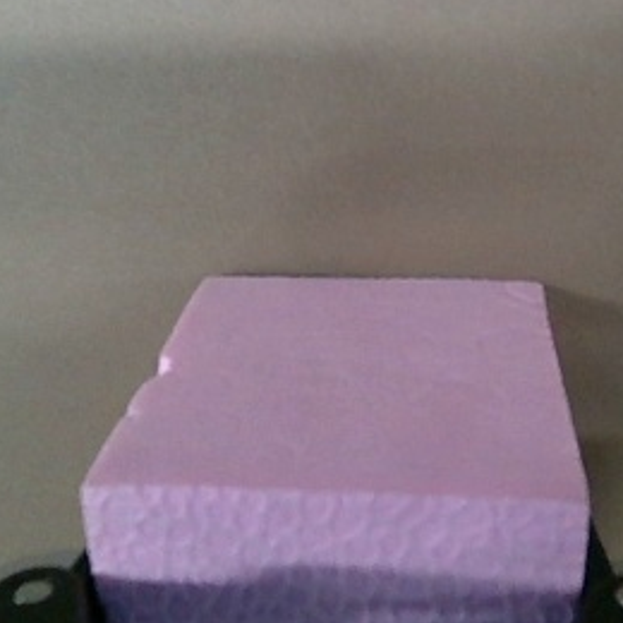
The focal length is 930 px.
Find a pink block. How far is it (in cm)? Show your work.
Position in the image: (334, 506)
Edges: (85, 512), (588, 512)
Size in pixels = 588 - 85 = 503 px
Real size ≈ 6.0 cm
Depth = focal length * real size / size in pixels = 930 * 6.0 / 503 = 11.1 cm
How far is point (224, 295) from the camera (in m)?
0.156
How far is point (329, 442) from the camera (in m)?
0.119
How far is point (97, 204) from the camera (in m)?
0.161
